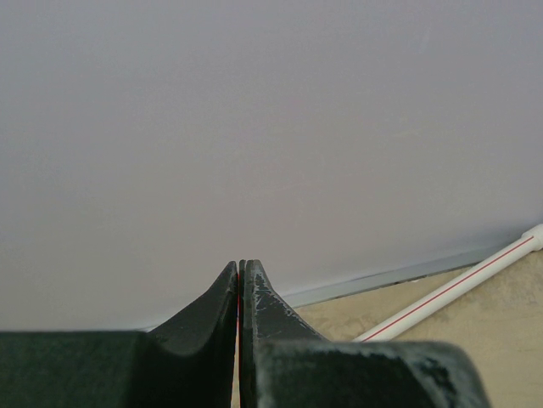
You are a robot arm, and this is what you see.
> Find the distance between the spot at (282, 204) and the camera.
44.5 centimetres.
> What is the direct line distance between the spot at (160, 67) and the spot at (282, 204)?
20.9 centimetres.
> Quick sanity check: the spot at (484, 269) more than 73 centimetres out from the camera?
No.
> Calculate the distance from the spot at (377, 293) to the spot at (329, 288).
7.5 centimetres.
